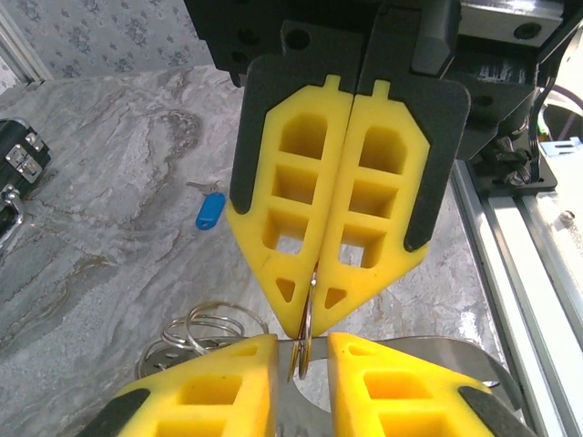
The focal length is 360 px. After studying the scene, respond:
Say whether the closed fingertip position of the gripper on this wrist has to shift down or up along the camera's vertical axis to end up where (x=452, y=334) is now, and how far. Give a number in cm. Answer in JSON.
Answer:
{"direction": "down", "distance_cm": 4.9}

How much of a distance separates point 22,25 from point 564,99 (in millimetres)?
877

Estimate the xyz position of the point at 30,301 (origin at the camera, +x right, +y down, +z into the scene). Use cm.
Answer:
(-24.5, 7.6, 32.6)

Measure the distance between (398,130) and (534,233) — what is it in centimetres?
28.6

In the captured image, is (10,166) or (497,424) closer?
(497,424)

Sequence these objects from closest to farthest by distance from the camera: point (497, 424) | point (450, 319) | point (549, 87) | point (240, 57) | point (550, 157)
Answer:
point (497, 424), point (240, 57), point (450, 319), point (549, 87), point (550, 157)

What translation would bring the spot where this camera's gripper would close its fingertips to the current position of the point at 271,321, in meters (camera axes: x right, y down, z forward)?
(-0.021, 0.046, 0.190)

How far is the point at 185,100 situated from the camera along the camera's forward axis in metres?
0.524

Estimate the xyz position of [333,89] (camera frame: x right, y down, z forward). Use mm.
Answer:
(9, -30, 84)

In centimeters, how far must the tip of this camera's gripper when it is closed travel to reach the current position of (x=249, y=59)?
8.8

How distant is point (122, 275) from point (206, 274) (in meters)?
0.082

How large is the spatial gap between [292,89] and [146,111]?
19.81 inches

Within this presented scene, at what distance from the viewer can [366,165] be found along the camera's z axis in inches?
3.76

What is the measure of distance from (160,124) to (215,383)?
0.482 metres

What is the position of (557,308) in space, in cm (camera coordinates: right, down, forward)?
(19.2, 6.5, 25.9)

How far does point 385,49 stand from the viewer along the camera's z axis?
3.19 inches

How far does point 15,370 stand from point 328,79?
344 mm

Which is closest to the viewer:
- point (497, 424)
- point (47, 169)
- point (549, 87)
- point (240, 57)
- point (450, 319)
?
point (497, 424)

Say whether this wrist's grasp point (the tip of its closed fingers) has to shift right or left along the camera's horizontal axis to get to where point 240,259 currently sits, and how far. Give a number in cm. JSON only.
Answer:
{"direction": "left", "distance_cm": 5.2}

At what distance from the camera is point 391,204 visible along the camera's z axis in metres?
0.087

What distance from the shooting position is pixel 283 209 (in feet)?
0.287

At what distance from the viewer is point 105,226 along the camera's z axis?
37.7cm

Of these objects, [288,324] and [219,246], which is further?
[219,246]

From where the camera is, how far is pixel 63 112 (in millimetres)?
554

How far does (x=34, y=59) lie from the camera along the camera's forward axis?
2.273ft

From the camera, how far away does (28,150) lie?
41.6 cm

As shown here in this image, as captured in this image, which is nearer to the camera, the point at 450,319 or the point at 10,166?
the point at 450,319
